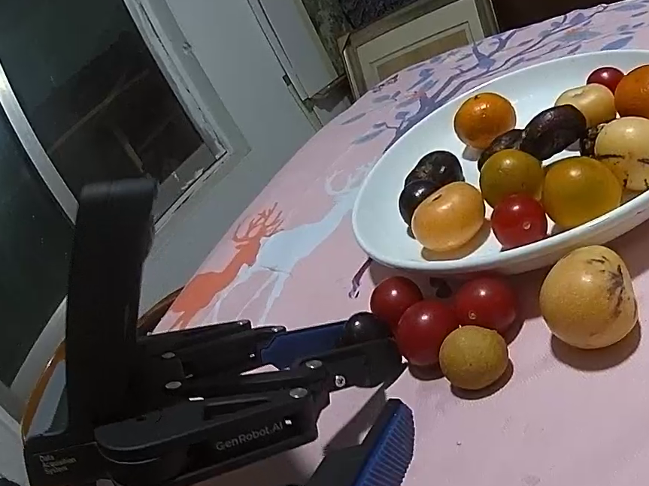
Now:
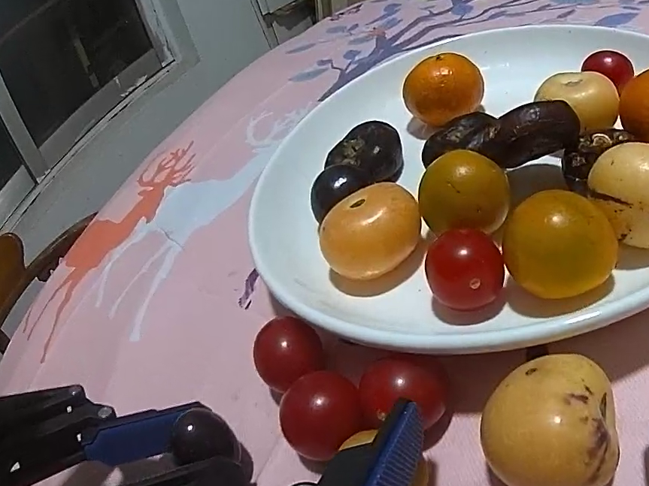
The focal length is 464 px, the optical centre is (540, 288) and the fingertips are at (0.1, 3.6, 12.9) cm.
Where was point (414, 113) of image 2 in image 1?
[466, 142]
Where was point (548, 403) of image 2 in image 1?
[577, 265]
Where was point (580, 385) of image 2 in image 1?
[598, 255]
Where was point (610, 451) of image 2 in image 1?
[626, 295]
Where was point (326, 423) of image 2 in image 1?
[432, 331]
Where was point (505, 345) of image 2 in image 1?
[550, 253]
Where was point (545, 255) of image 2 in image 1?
[570, 196]
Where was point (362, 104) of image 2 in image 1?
[422, 143]
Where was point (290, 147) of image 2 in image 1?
[372, 183]
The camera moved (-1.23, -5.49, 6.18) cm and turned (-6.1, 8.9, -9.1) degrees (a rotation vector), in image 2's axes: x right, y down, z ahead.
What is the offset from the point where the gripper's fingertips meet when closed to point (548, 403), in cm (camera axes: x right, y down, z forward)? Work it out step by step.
In image 1: (577, 265)
Lens distortion: small
With the camera's turn undone = (577, 265) rotated by (6.1, -8.9, 9.1) degrees = (512, 216)
Parallax in y = 216 − 403 = -187 px
Pixels from centre = 216 − 288 = -72 px
Depth = (focal length × move down − pixels from centre × move ahead) ÷ parallax = (464 × (-5.49) − (-72) × 6.18) ÷ (-187) = (-2547.36 − (-444.96)) ÷ (-187) = -2102.4 ÷ (-187) = 11.2 cm
Right of the camera = (x − centre x) × depth ÷ focal length = (548 − 540) × 11.2 ÷ 464 = 0.2 cm
Down from the camera = (y − centre y) × depth ÷ focal length = (403 − 288) × 11.2 ÷ 464 = 2.8 cm
From the fingertips = (right, down, depth) − fingertips = (0.2, 2.8, 11.2) − (0.1, 3.6, 12.9) = (0.1, -0.8, -1.7) cm
Would closing now pinch that exact spot? maybe
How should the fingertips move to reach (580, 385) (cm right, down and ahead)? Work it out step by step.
In image 1: (598, 255)
Lens distortion: small
With the camera's turn undone = (598, 255) rotated by (6.1, -8.9, 9.1) degrees = (535, 209)
Parallax in y = 209 − 385 = -176 px
Pixels from centre = 209 − 288 = -79 px
Depth = (focal length × move down − pixels from centre × move ahead) ÷ parallax = (464 × (-5.49) − (-79) × 6.18) ÷ (-176) = (-2547.36 − (-488.22)) ÷ (-176) = -2059.14 ÷ (-176) = 11.7 cm
Right of the camera = (x − centre x) × depth ÷ focal length = (580 − 540) × 11.7 ÷ 464 = 1.0 cm
Down from the camera = (y − centre y) × depth ÷ focal length = (385 − 288) × 11.7 ÷ 464 = 2.4 cm
From the fingertips = (right, down, depth) − fingertips = (1.0, 2.4, 11.7) − (0.1, 3.6, 12.9) = (0.9, -1.2, -1.2) cm
Would closing now pinch that exact spot? maybe
